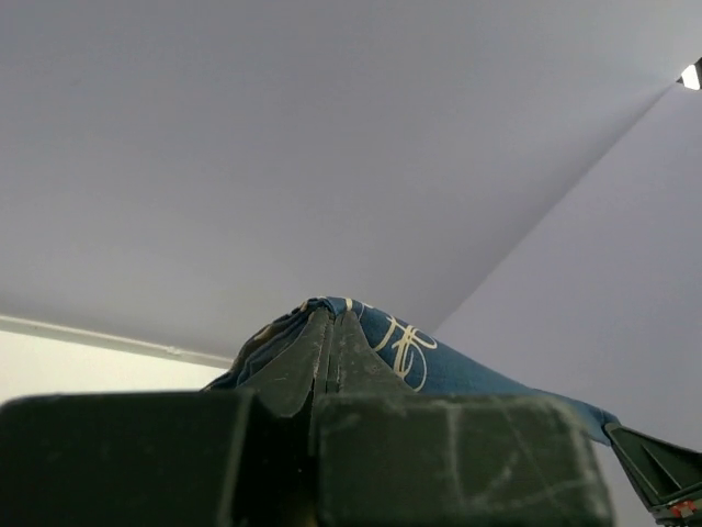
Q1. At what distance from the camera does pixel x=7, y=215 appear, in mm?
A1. 529 millimeters.

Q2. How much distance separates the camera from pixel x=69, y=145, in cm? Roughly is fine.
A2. 51 centimeters.

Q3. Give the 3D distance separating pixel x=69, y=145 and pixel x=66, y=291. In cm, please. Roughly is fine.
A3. 23 centimeters.

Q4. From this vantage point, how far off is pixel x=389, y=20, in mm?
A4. 557 millimeters.

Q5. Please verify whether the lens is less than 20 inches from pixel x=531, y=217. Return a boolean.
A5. False

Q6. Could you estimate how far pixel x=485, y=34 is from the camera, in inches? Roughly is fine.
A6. 24 inches.

